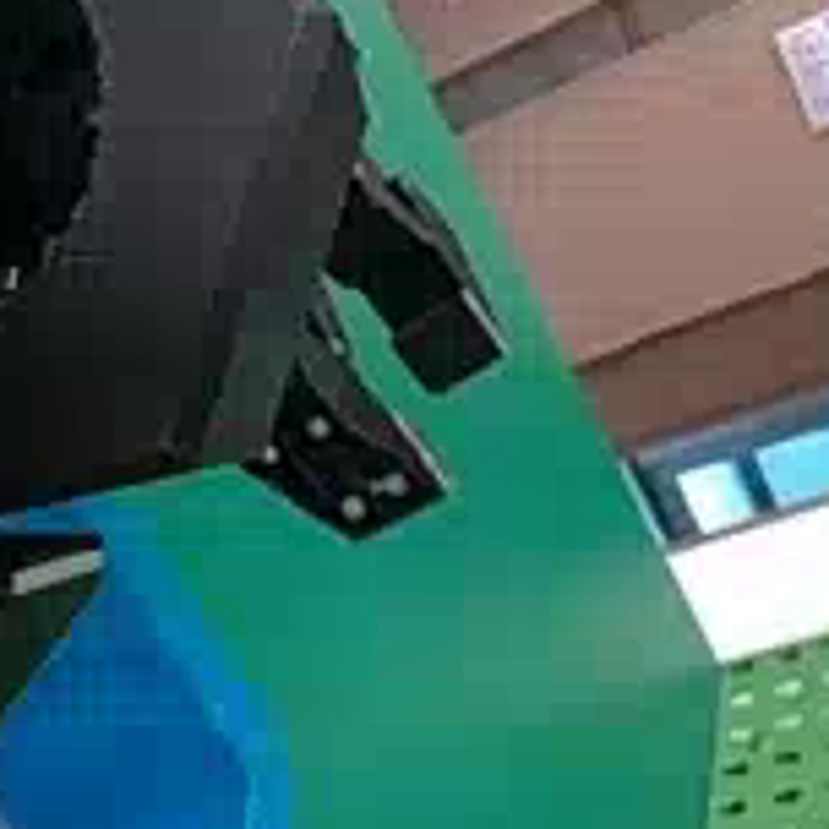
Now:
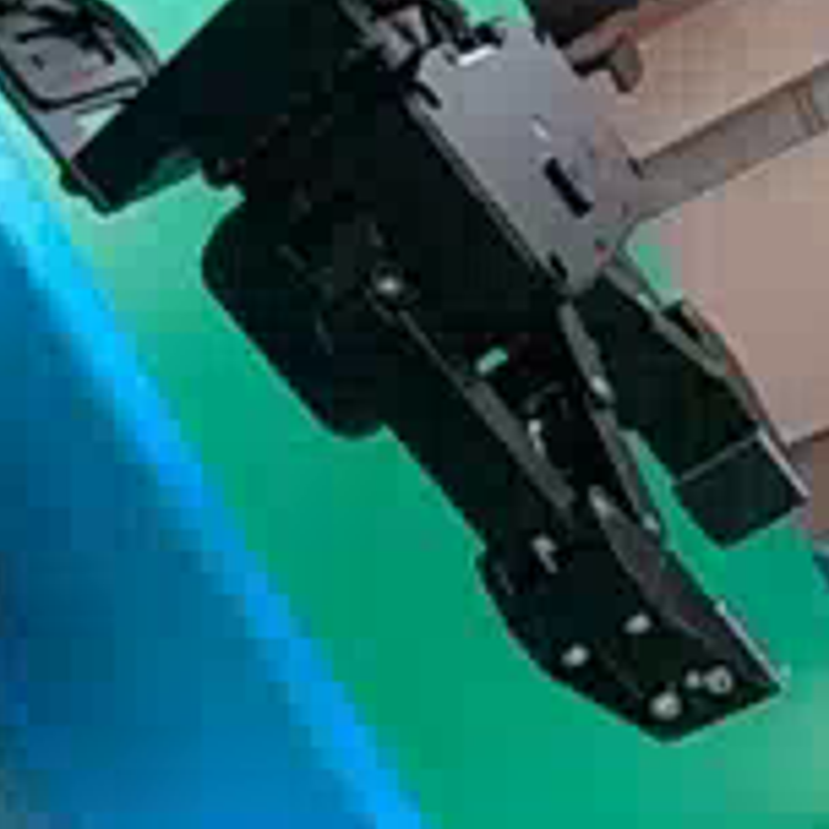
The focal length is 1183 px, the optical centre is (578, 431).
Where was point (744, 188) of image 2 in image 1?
[567, 100]
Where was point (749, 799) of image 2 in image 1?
[537, 659]
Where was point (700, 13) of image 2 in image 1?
out of view
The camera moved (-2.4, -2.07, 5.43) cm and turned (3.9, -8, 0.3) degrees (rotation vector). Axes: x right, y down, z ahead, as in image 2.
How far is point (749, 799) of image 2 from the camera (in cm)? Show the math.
Match in image 1: (537, 659)
Lens distortion: small
Corrected for the turn = (537, 659) rotated by (-3.9, 8, -0.3) degrees = (705, 745)
Disparity in y = 745 − 799 = -54 px
Pixels from centre = 745 − 431 = 314 px
Depth = (focal length × move down − pixels from centre × move ahead) / disparity = (1183 × (-2.07) − 314 × 5.43) / (-54) = (-2448.81 − 1705.02) / (-54) = -4153.83 / (-54) = 76.9 cm
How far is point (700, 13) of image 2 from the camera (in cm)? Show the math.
Match in image 1: out of view, so can't triangulate
Depth ≈ 239.7 cm
